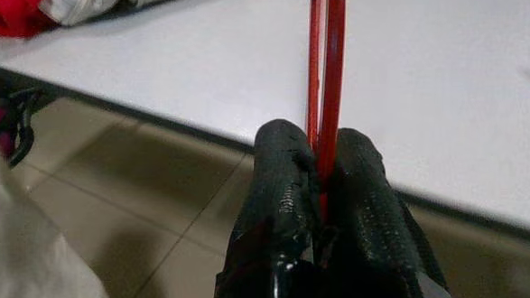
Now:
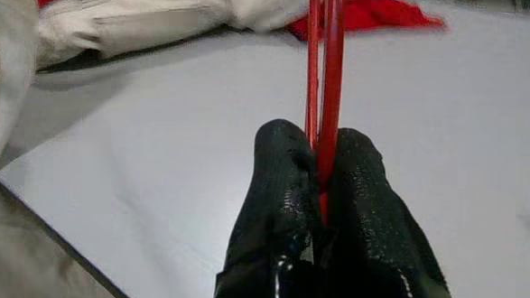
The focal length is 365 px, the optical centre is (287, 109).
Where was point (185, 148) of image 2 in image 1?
[254, 56]
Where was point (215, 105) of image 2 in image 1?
[259, 27]
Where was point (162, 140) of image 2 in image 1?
[230, 54]
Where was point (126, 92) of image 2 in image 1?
[176, 28]
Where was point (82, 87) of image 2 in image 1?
[134, 28]
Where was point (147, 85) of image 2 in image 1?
[191, 21]
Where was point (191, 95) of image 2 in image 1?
[234, 23]
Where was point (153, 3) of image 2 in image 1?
out of view
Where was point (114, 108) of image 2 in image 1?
[174, 39]
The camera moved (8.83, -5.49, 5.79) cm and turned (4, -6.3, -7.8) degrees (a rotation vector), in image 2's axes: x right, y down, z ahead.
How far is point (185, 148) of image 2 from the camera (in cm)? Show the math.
In image 1: (254, 56)
Lens distortion: small
With the camera's turn undone = (254, 56) rotated by (-4, 6.3, 7.8) degrees = (300, 81)
Disparity in x = 300 - 185 = 115 px
Pixels from centre = 300 - 287 = 13 px
Depth = (focal length * move right - pixels from centre * move ahead) / disparity = (365 * 8.83 - 13 * 5.79) / 115 = (3222.95 - 75.27) / 115 = 3147.68 / 115 = 27.4 cm
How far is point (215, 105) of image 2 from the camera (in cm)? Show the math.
In image 1: (259, 27)
Lens distortion: small
With the camera's turn undone = (259, 27) rotated by (-4, 6.3, 7.8) degrees = (309, 53)
Disparity in x = 309 - 215 = 94 px
Pixels from centre = 309 - 287 = 22 px
Depth = (focal length * move right - pixels from centre * move ahead) / disparity = (365 * 8.83 - 22 * 5.79) / 94 = (3222.95 - 127.38) / 94 = 3095.57 / 94 = 32.9 cm
